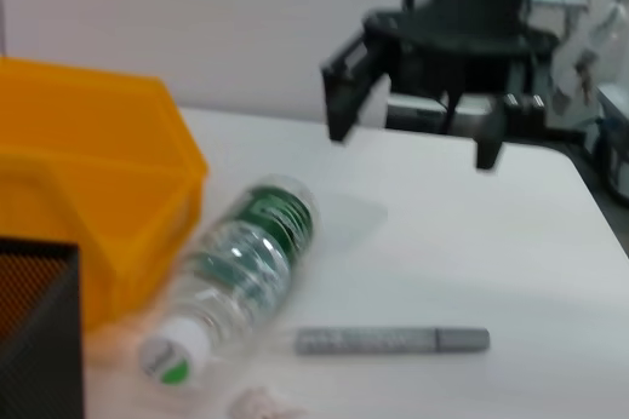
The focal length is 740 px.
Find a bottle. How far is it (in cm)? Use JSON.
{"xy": [230, 285], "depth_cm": 39.5}
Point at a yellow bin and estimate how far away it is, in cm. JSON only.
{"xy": [103, 170], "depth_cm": 48.7}
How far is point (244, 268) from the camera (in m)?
0.407
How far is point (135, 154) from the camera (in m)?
0.485
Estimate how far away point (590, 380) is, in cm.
42.8
